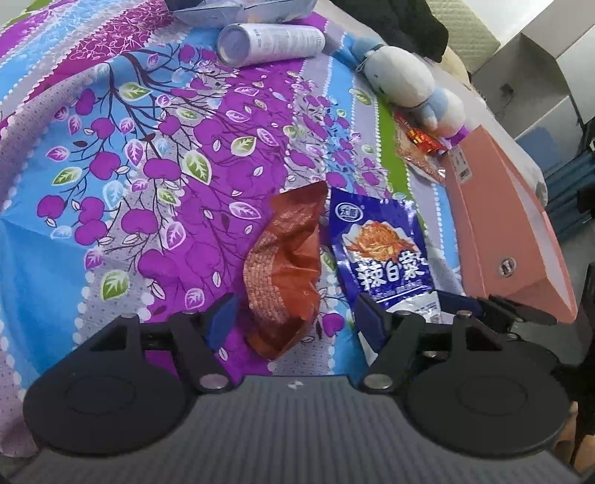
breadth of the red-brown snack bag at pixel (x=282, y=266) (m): 0.044
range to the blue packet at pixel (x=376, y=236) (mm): 233
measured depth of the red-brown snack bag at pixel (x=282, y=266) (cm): 15.6
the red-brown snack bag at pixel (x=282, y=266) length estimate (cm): 9.8
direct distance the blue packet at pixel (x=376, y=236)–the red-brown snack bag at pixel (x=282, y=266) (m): 0.109
